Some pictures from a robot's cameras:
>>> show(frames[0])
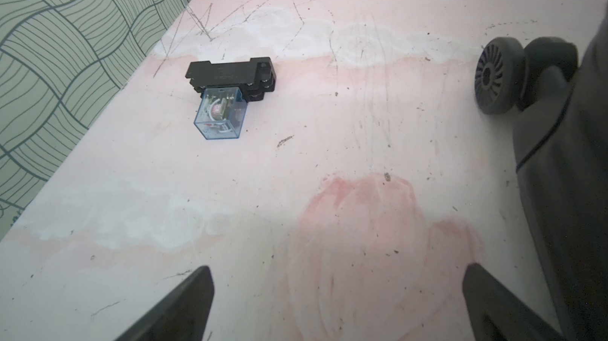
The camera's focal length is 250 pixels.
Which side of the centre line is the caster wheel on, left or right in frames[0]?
Right.
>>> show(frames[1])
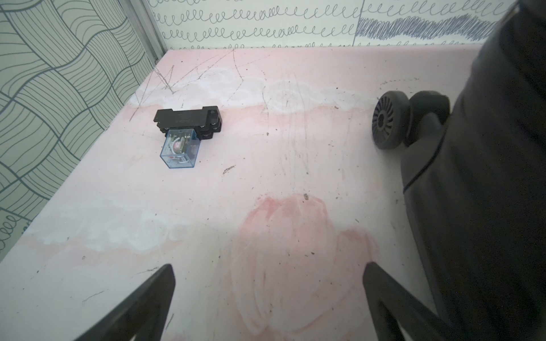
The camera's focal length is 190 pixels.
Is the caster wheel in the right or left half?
Right.
